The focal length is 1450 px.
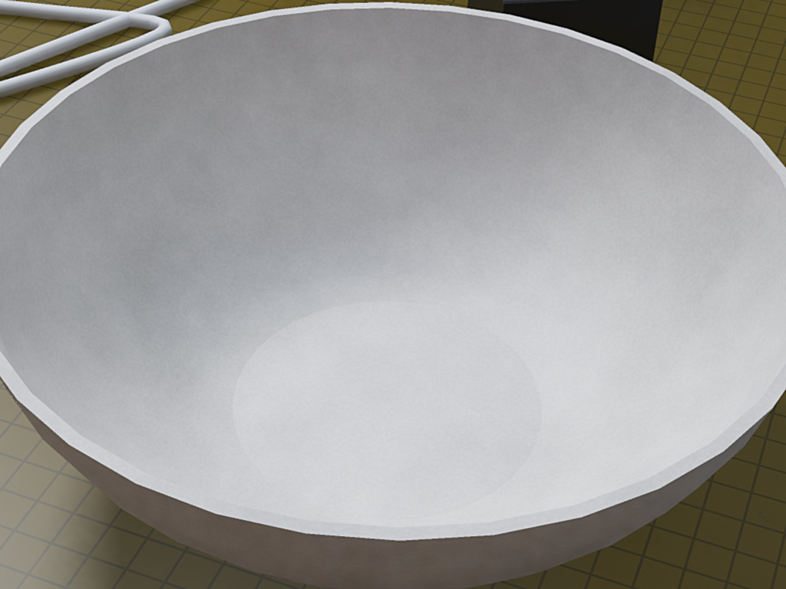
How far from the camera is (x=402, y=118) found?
41.2cm

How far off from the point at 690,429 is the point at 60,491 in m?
0.150

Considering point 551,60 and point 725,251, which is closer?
point 725,251

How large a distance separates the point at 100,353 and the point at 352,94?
10.8 centimetres

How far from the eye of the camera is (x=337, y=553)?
26.4 cm

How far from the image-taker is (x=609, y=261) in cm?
38.9

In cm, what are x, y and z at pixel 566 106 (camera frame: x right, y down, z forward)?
(4.8, -5.2, 39.9)

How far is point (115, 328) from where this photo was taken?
36.4 cm

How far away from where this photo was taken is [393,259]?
1.341 ft

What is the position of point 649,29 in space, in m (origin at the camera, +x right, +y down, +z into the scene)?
(0.079, -0.082, 0.450)

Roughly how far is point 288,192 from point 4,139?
111mm

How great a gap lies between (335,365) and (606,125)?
0.098m

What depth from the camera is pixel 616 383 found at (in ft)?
1.207

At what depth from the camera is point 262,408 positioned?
0.367m

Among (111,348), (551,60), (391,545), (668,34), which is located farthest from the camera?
(668,34)

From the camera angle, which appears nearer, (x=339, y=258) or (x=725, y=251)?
(x=725, y=251)

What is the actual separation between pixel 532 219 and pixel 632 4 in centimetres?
8.6

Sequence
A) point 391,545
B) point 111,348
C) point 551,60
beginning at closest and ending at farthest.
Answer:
point 391,545 < point 111,348 < point 551,60

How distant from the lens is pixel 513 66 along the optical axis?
40.3 cm

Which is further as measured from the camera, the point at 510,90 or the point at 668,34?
the point at 668,34

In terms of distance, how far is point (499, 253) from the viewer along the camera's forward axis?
1.327 ft

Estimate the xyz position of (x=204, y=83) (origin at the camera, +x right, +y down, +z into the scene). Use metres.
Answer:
(-0.051, -0.057, 0.395)

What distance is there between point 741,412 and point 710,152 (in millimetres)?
83
